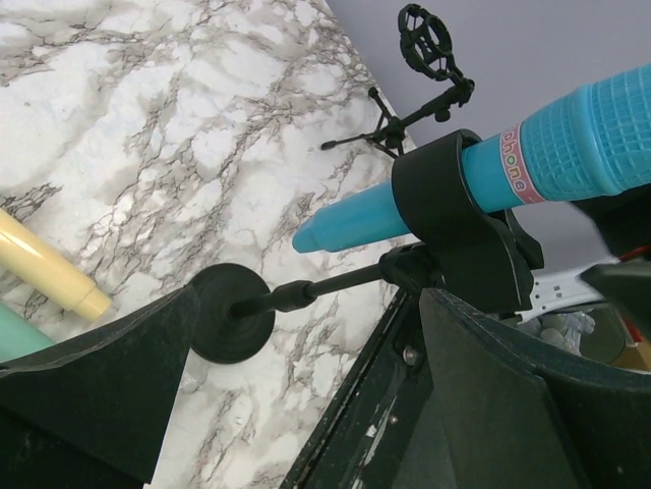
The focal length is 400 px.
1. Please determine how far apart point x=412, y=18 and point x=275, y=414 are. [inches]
20.3 inches.
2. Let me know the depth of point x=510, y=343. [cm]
9.1 centimetres.
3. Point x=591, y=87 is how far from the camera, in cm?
14.8 centimetres.
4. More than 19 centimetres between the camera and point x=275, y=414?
Yes.
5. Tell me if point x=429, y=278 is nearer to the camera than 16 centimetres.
No.
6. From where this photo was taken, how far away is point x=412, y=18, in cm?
50.8 centimetres.
